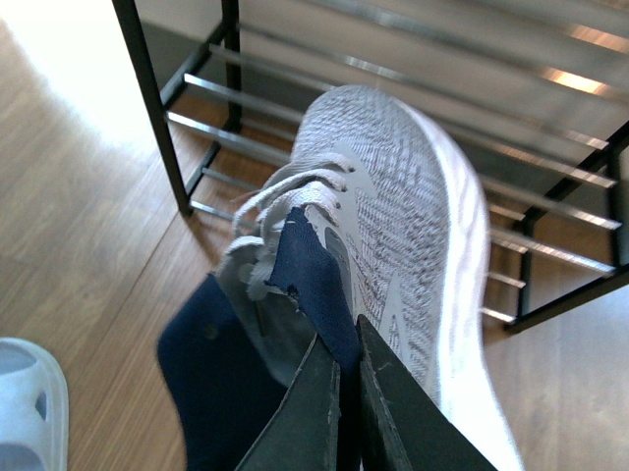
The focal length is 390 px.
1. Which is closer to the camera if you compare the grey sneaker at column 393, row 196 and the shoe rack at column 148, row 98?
the grey sneaker
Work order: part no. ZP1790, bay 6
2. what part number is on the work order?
ZP1790
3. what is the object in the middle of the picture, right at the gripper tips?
a grey sneaker
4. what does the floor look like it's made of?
It looks like brown wood or wood-look laminate.
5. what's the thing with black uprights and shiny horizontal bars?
It's a rack with metal bars for shelves.
